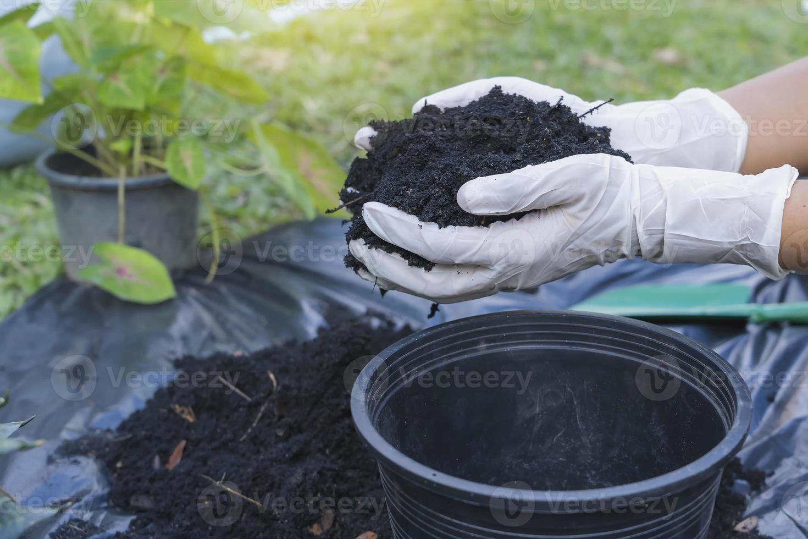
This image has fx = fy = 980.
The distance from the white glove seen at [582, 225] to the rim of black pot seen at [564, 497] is seven inches.
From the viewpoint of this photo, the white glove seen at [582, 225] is twenty-two inches away.
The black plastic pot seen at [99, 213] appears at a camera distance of thirty-three inches.
